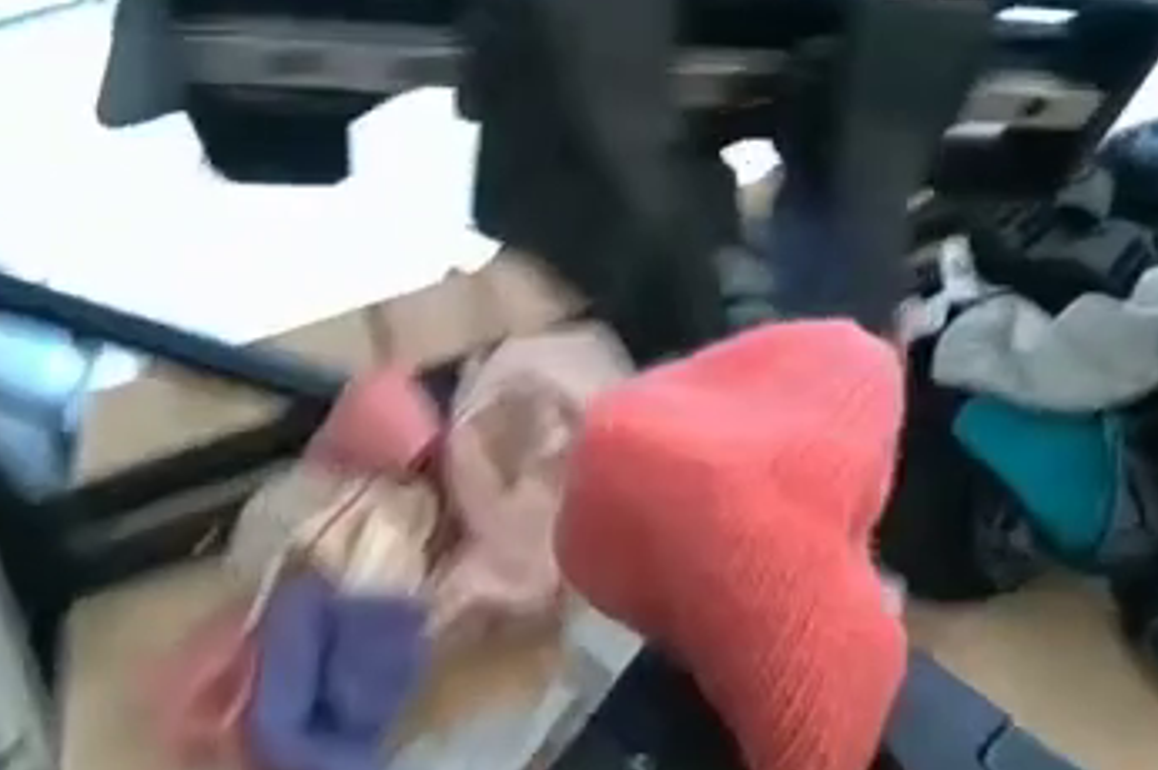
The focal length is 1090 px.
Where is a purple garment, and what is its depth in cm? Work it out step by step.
Position in the image: (343, 644)
Opposite edges: (252, 702), (391, 725)
Apparent size = √((391 − 252)² + (725 − 702)²) = 141 px
Actual size ≈ 5.6 cm
Distance from the camera = focal length × actual size ÷ apparent size = 1090 × 5.6 ÷ 141 = 43.3 cm
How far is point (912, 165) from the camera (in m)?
0.182
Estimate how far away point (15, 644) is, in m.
0.512
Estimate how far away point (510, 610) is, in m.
0.501
